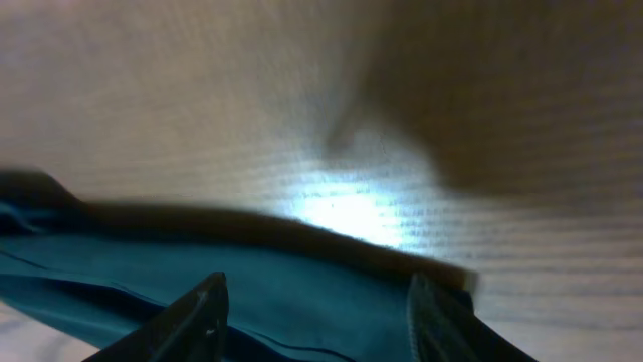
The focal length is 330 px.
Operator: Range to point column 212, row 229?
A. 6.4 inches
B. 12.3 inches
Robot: A
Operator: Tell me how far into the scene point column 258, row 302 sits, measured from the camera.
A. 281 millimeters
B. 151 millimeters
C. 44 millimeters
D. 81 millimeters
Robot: B
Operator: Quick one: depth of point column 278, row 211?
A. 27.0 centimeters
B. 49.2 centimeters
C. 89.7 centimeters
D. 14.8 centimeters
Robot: D
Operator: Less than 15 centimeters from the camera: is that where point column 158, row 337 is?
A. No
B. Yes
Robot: B
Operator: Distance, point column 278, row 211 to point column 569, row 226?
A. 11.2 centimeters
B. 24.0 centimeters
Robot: A
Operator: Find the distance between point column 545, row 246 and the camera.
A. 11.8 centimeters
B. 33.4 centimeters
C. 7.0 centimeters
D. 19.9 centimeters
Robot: A
